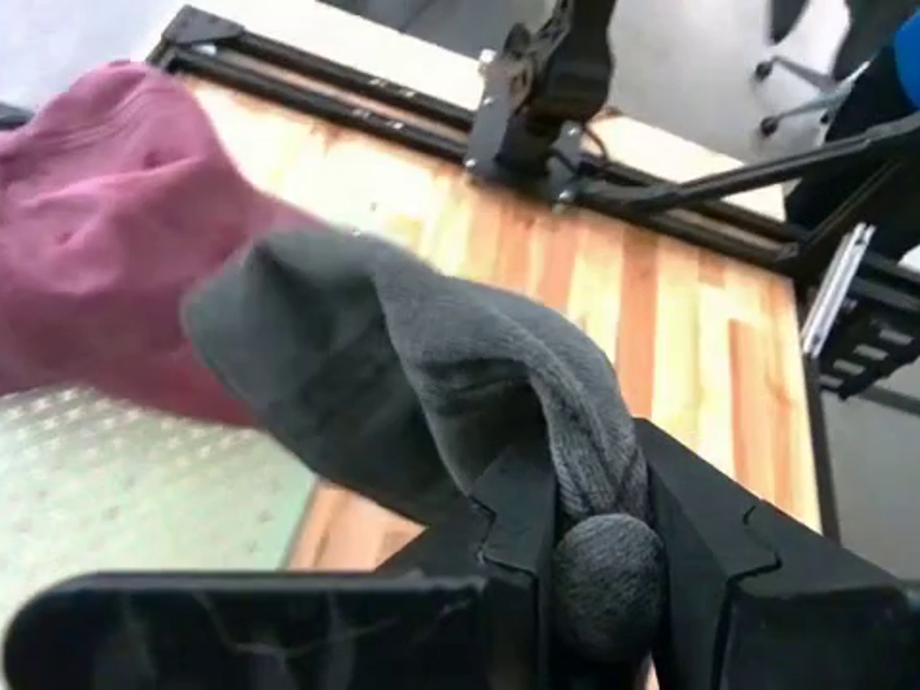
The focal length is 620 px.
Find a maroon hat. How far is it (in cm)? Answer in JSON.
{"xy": [96, 207], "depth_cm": 28.5}
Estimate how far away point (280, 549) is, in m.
0.309
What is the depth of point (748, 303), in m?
0.721
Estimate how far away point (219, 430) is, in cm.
32.8
